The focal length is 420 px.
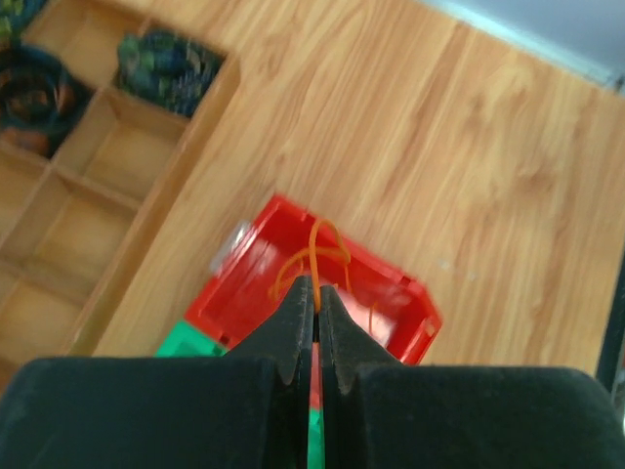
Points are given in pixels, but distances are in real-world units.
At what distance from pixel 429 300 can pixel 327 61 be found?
0.284m

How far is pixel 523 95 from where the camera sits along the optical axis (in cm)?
48.0

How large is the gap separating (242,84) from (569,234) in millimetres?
379

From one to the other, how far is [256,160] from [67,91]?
0.170 m

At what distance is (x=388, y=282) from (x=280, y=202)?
10.6cm

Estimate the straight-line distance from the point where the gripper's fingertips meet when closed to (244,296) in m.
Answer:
0.244

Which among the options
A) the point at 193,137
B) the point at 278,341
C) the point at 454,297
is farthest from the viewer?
the point at 454,297

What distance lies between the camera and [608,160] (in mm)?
469

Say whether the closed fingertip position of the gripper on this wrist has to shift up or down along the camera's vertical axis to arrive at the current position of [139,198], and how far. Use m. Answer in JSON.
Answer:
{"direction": "up", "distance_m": 0.053}

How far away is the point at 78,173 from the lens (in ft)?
1.259

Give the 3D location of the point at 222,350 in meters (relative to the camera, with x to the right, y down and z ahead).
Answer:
(-0.064, 0.081, 0.297)

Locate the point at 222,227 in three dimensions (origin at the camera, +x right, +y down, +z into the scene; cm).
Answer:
(-8.5, -0.7, 40.0)

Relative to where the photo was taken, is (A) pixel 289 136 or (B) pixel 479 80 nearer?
(A) pixel 289 136

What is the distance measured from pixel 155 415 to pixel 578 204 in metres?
0.516

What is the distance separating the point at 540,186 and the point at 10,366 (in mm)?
530

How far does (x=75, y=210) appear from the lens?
1.261ft

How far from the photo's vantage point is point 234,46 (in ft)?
1.492

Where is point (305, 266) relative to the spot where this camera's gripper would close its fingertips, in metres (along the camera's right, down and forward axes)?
(-0.008, 0.010, 0.247)

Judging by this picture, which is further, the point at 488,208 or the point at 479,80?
the point at 479,80

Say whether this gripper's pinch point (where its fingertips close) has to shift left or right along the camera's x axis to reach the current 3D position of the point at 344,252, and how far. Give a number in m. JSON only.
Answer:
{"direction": "right", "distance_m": 0.023}

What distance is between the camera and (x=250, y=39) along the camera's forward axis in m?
0.459

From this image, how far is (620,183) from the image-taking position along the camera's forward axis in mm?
462

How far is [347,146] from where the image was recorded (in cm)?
43.7

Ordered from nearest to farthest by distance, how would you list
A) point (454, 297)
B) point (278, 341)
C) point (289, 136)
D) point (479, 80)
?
point (278, 341)
point (454, 297)
point (289, 136)
point (479, 80)

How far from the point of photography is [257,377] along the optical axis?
0.038m

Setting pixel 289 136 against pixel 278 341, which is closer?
pixel 278 341

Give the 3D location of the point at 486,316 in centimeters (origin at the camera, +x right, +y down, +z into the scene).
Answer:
(17.0, 7.9, 40.5)
